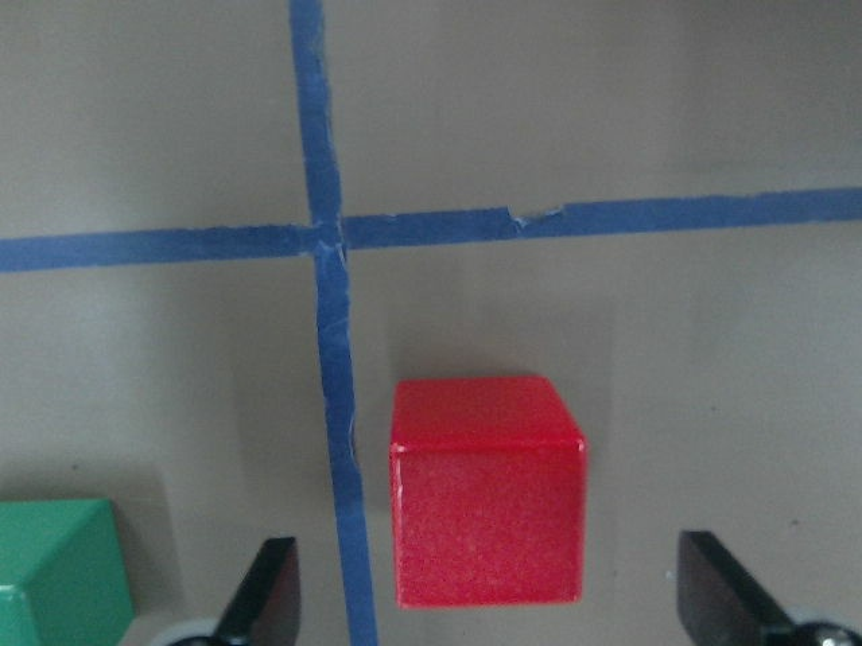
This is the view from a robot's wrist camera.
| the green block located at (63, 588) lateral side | left |
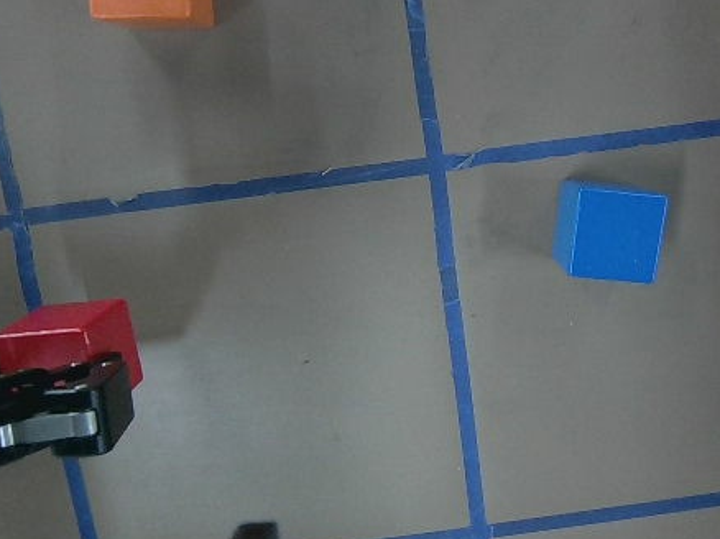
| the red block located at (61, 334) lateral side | left |
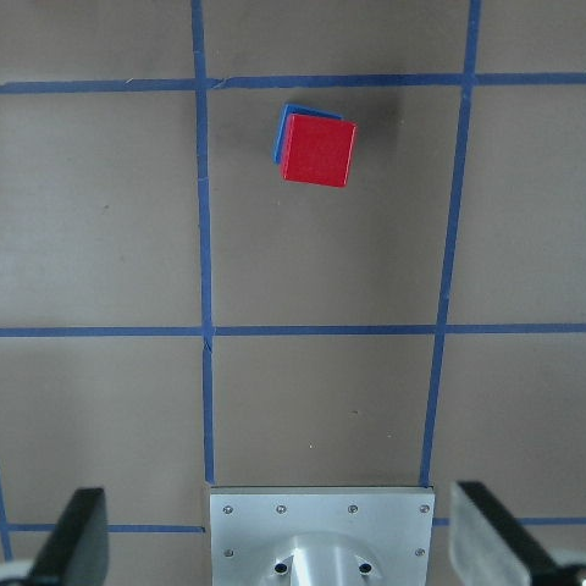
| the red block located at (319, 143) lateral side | right |
